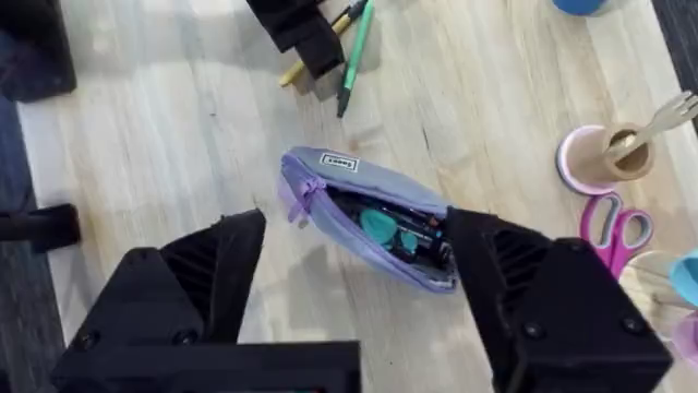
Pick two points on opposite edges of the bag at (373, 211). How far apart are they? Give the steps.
True size ≈ 8.9 cm
Edges: (353, 252), (394, 172)
Size in pixels = √((394 - 353)² + (252 - 172)²) = 90 px
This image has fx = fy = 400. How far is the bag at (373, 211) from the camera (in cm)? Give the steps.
Depth = focal length · true size / size in pixels = 400 · 8.9 / 90 = 39.6 cm
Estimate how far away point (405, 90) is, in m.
0.473
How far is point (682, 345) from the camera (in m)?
0.413
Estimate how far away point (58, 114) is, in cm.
46.3
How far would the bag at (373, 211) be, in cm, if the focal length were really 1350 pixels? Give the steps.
Depth = focal length · true size / size in pixels = 1350 · 8.9 / 90 = 133.5 cm
